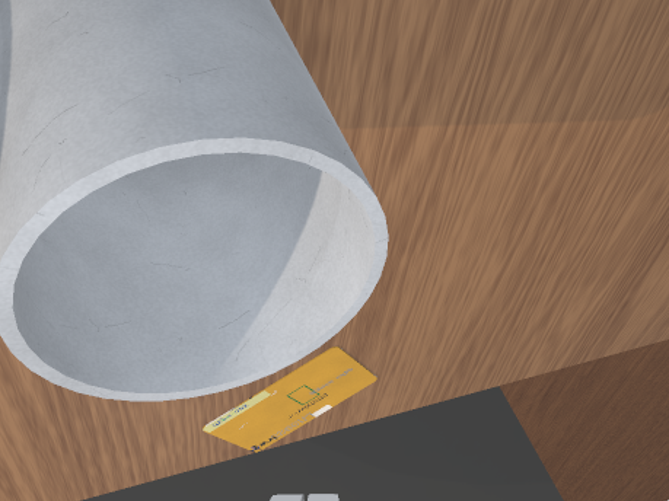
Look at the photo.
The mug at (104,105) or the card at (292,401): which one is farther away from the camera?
The card is further.

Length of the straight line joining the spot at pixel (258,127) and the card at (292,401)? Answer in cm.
Approximately 28.2 centimeters.

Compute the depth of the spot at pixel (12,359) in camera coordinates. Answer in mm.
The depth is 284 millimeters.

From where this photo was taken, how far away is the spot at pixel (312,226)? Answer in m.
Maybe 0.176 meters.

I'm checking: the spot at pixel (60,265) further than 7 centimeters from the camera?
yes

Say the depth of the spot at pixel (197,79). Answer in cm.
Somewhere near 12.3 centimeters.

